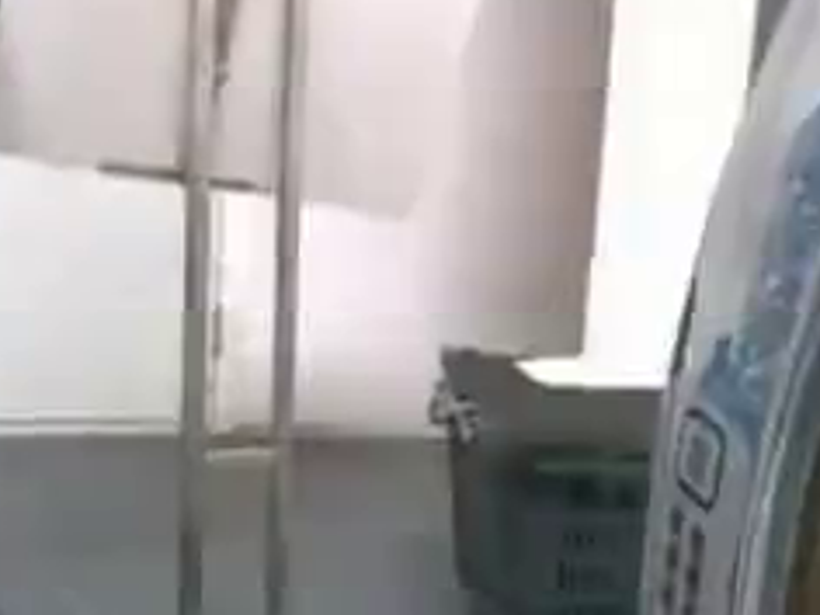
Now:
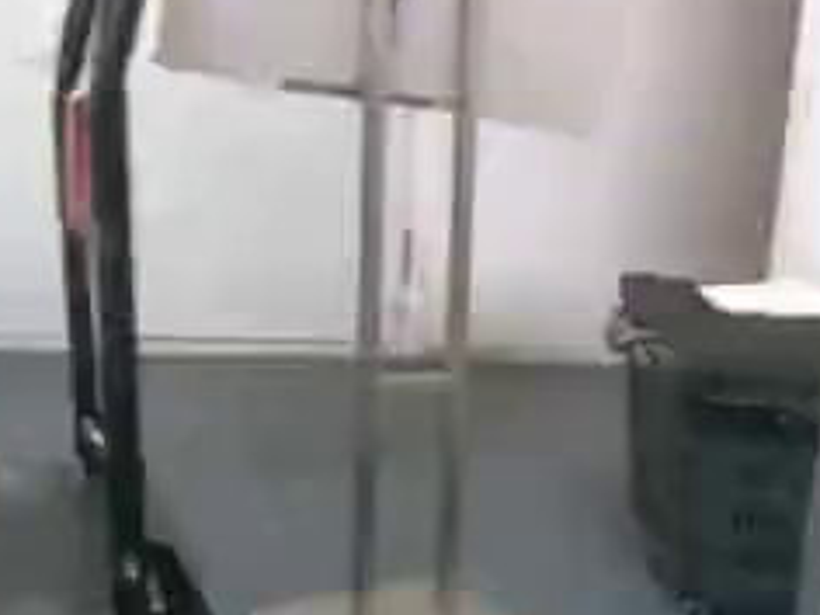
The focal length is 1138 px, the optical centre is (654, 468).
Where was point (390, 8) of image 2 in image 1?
[213, 98]
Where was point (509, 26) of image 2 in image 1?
[330, 115]
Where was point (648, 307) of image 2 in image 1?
[469, 381]
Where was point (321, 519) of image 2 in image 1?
[138, 601]
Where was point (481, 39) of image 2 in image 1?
[303, 128]
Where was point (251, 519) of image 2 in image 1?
[63, 604]
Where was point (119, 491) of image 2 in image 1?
out of view
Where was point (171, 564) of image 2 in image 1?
out of view
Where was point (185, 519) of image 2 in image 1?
out of view
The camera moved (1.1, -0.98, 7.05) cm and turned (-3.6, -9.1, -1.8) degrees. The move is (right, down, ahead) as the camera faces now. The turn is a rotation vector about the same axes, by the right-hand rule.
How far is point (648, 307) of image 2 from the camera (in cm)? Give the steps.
In image 1: (469, 381)
Lens distortion: small
Corrected for the turn = (469, 381) rotated by (3.6, 9.1, 1.8) degrees = (655, 307)
Shift in x = 655 - 648 = 7 px, too small to triangulate
Depth: about 166.7 cm
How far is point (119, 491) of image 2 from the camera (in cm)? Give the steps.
In image 1: out of view, so can't triangulate
Depth: about 93.3 cm
